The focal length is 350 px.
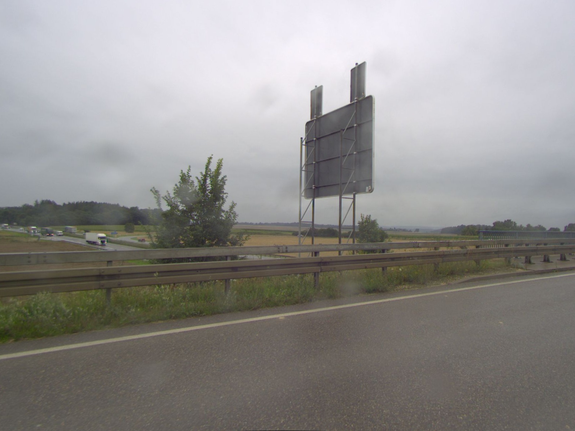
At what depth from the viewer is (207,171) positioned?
1540 cm

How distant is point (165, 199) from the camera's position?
613 inches

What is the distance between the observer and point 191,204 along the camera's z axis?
14762 millimetres

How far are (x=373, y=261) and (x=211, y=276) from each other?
382cm

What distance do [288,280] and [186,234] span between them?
29.4 ft

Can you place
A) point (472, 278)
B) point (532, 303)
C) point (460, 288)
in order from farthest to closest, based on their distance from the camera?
point (472, 278)
point (460, 288)
point (532, 303)

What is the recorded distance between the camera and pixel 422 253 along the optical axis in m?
9.03

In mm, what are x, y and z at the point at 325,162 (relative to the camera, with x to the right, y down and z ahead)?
(1121, -1515, 10442)

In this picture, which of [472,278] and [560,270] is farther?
[560,270]

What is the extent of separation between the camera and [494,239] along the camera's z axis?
1122 cm

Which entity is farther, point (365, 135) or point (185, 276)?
point (365, 135)

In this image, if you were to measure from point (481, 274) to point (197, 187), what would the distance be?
36.2 feet

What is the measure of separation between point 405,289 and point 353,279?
1.12 metres

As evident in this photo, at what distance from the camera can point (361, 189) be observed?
9.09 metres

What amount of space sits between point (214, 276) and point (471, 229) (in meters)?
8.00

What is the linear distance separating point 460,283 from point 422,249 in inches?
44.5

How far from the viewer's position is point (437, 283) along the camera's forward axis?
8.11 meters

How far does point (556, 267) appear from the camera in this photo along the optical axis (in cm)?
1107

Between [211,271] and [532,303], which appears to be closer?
[211,271]

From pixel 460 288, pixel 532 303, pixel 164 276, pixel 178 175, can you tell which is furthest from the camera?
pixel 178 175

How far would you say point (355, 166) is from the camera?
9.43 meters

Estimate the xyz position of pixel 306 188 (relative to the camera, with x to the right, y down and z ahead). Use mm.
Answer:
(606, -842, 11247)

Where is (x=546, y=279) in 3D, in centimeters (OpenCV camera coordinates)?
(661, 158, 908)
